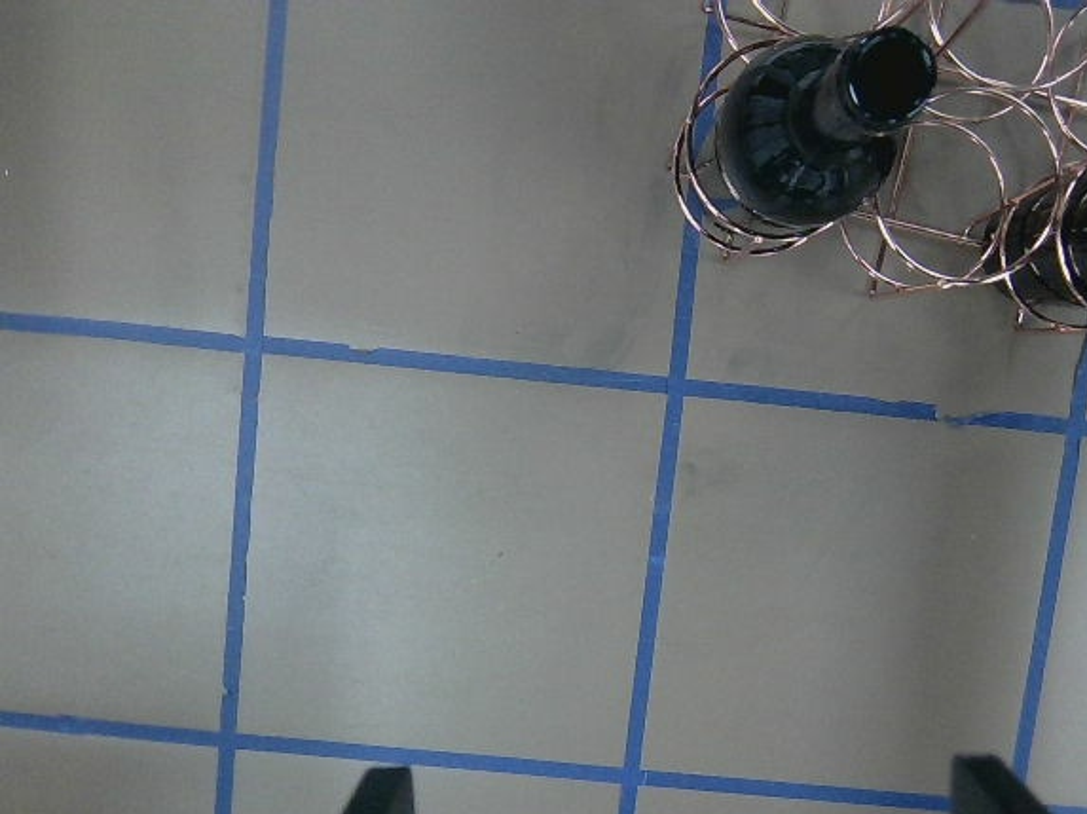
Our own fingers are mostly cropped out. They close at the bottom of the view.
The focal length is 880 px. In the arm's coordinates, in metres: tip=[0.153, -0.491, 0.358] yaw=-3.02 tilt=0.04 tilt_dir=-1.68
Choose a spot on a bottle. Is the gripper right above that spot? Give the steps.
Bottle: at (803, 147)
Spot straight below the gripper: (628, 523)
Offset right in the picture ≈ 0.062 m
Offset up in the picture ≈ 0.163 m
Picture right, in the arm's axes = (cos(yaw), sin(yaw)) = (cos(-3.02), sin(-3.02)) = (-0.993, -0.121)
Picture up, in the arm's axes = (-sin(yaw), cos(yaw)) = (0.121, -0.993)
Move = offset right × picture right + offset up × picture up = 0.062 × (-0.993, -0.121) + 0.163 × (0.121, -0.993) = (-0.042, -0.169) m
New position = tip + move = (0.153, -0.491) + (-0.042, -0.169) = (0.111, -0.660) m
Length of the move = √((-0.042)² + (-0.169)²) = 0.174 m
Lined up (within 0.02 m)? 0.174 ≥ 0.02, so no
